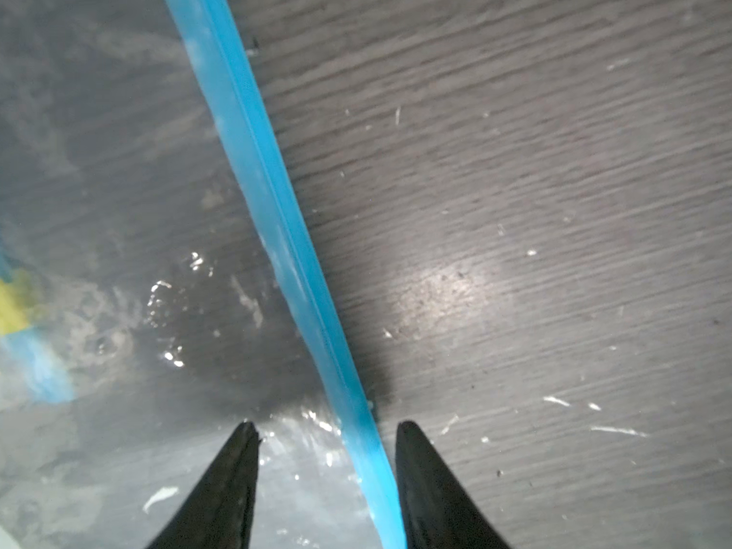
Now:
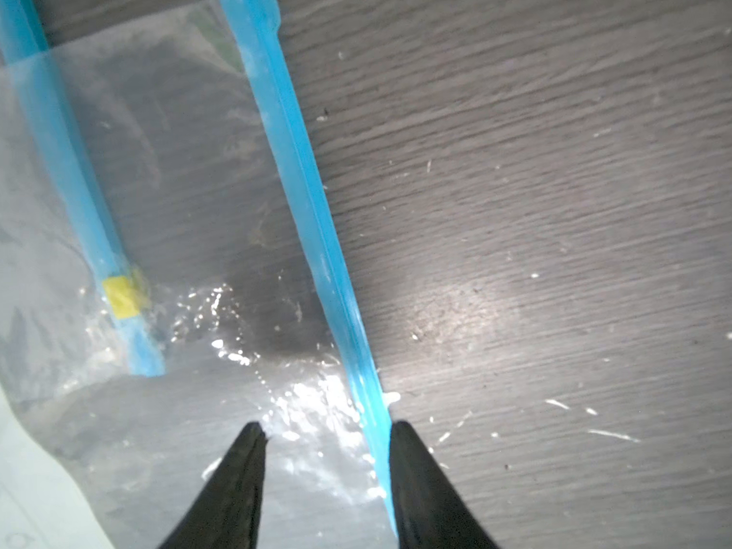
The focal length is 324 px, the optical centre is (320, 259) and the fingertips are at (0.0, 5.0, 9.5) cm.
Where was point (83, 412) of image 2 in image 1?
out of view
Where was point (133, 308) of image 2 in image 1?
[23, 319]
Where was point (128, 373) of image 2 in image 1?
[33, 399]
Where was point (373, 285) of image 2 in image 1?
[334, 274]
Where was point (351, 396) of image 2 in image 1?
[329, 407]
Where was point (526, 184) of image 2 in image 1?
[522, 136]
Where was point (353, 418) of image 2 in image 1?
[333, 433]
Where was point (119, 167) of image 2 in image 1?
out of view
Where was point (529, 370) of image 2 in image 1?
[524, 365]
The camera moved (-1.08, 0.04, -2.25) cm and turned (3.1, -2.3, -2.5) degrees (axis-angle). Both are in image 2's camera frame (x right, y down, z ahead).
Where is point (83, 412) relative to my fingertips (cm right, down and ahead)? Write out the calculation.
Match in image 1: out of view, so can't triangulate
Estimated depth ≈ 12.2 cm
Right of the camera ≈ -9.0 cm
Down from the camera ≈ 5.4 cm
From the fingertips = (right, down, depth) − fingertips = (-9.0, 5.4, 12.2) − (0.0, 5.0, 9.5) = (-9.0, 0.4, 2.7) cm
Would closing now pinch that exact spot? no
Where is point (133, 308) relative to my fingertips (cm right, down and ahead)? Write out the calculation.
Match in image 1: (23, 319)
Lens distortion: small
With the camera's turn undone = (23, 319) rotated by (-3.1, 2.3, 2.5) degrees = (41, 322)
Parallax in x = 41 − 133 = -92 px
Pixels from centre = 41 − 320 = -279 px
Depth = (focal length × move right − pixels from centre × move ahead) ÷ parallax = (324 × (-1.08) − (-279) × (-2.25)) ÷ (-92) = (-349.92 − 627.75) ÷ (-92) = -977.67 ÷ (-92) = 10.6 cm
Right of the camera = (x − centre x) × depth ÷ focal length = (133 − 320) × 10.6 ÷ 324 = -6.1 cm
Down from the camera = (y − centre y) × depth ÷ focal length = (308 − 259) × 10.6 ÷ 324 = 1.6 cm
From the fingertips = (right, down, depth) − fingertips = (-6.1, 1.6, 10.6) − (0.0, 5.0, 9.5) = (-6.1, -3.4, 1.1) cm
Would closing now pinch that exact spot? no
